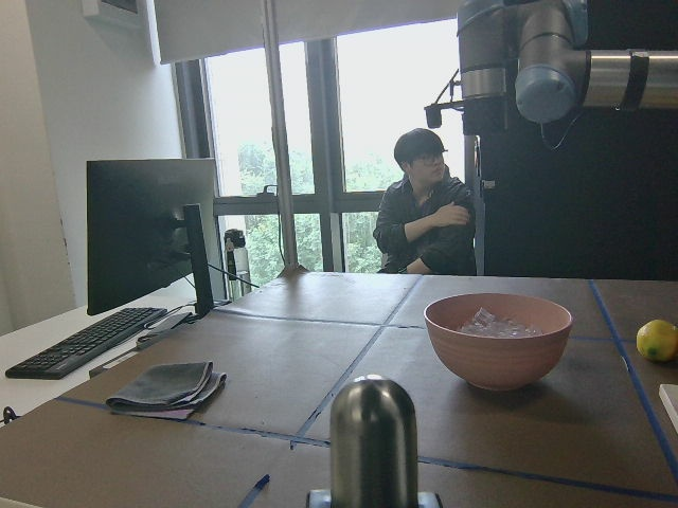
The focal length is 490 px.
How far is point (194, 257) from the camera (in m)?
1.236
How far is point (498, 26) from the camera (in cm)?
76.0
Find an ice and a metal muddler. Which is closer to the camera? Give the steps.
Ice: at (485, 325), depth ≈ 71.8 cm
Metal muddler: at (373, 422), depth ≈ 14.3 cm
Comparison: 14.3 < 71.8
Closer to the camera: metal muddler
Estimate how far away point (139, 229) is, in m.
1.112
